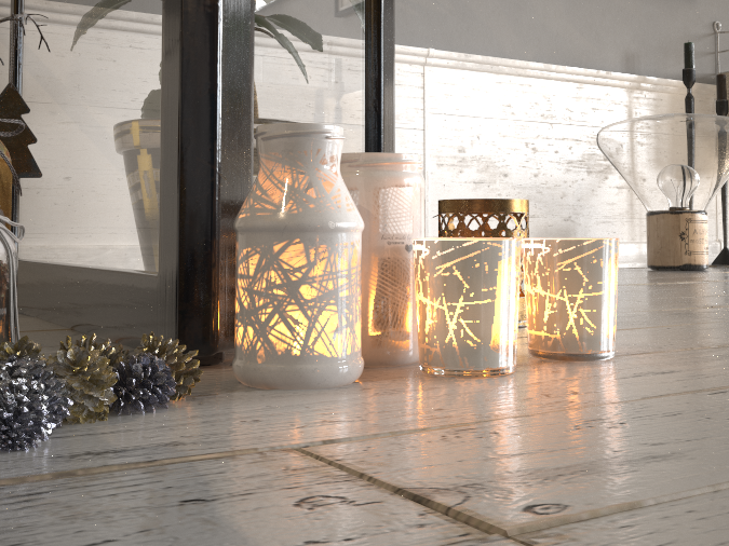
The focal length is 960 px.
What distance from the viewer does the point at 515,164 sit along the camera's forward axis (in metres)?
2.70

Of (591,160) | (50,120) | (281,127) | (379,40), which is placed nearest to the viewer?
(281,127)

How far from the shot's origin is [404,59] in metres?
2.47

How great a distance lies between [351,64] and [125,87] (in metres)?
0.33

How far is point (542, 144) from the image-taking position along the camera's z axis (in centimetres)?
275

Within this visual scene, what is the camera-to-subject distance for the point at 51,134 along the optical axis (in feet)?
3.81

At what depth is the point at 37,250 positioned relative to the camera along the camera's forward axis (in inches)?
47.9

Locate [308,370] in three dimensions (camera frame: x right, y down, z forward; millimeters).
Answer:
(-37, 63, 634)

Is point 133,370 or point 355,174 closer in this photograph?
point 133,370

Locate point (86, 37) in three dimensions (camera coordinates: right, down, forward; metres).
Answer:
(-0.30, -0.26, 1.03)

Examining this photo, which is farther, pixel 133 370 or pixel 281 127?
pixel 281 127

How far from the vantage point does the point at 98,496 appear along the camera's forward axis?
1.26 ft

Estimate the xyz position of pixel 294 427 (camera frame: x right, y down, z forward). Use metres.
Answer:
(-0.04, 0.08, 0.52)

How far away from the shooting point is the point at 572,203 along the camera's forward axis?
2817 mm

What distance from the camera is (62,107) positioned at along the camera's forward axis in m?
1.12

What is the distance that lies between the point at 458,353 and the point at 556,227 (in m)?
2.17

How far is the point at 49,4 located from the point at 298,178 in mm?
696

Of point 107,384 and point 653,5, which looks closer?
point 107,384

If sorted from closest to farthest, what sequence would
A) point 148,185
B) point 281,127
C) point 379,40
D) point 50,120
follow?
point 281,127 < point 148,185 < point 50,120 < point 379,40

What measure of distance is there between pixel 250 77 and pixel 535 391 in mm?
351

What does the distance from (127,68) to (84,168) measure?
0.17 m

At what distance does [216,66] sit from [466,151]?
1932 mm

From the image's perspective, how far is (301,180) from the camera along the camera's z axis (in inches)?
25.3
